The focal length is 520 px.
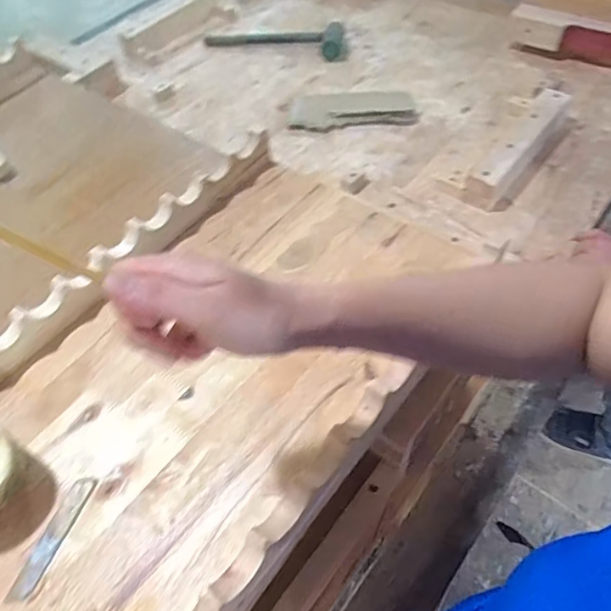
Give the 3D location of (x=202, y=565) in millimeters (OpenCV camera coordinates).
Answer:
(-81, 204, 406)

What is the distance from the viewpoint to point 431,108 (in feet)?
3.180

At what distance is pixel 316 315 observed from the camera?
0.289 metres

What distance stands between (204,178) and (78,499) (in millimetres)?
358

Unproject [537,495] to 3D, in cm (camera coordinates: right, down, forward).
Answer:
(58.3, 47.6, 129.8)

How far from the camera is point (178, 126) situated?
1016 millimetres

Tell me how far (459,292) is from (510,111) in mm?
747

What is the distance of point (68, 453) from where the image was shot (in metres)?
0.470

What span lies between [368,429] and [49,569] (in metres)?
0.280

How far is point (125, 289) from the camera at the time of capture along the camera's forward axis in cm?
27.0

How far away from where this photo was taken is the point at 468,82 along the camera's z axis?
99.9 cm

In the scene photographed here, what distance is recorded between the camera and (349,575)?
572 mm

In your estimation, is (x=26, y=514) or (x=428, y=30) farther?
(x=428, y=30)

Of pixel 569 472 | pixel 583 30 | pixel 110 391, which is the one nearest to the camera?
pixel 110 391

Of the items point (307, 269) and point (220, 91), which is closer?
point (307, 269)

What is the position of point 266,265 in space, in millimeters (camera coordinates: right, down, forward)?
(-43, -44, 570)

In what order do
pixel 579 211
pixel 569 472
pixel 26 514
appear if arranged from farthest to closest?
1. pixel 569 472
2. pixel 579 211
3. pixel 26 514

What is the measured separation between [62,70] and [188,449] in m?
0.885

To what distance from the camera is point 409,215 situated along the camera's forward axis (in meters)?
0.745

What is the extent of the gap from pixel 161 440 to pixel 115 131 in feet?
1.571

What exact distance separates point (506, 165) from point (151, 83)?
0.744 m

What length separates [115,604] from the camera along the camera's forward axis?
0.400m

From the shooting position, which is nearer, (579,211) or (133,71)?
(579,211)
